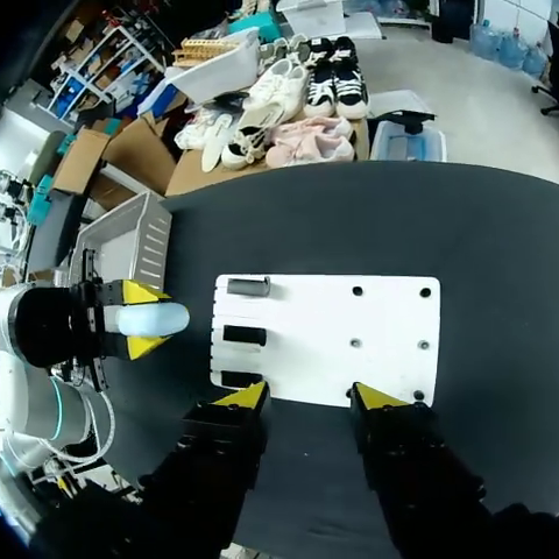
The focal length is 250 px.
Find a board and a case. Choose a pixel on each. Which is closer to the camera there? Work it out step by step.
Board: at (328, 337), depth ≈ 28.8 cm
Case: at (153, 320), depth ≈ 14.1 cm
Comparison: 14.1 < 28.8
Answer: case
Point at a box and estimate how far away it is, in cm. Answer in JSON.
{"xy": [126, 238], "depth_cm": 43.9}
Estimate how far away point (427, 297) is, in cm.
26.6
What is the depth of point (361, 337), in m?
0.278
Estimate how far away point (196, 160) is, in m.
0.743
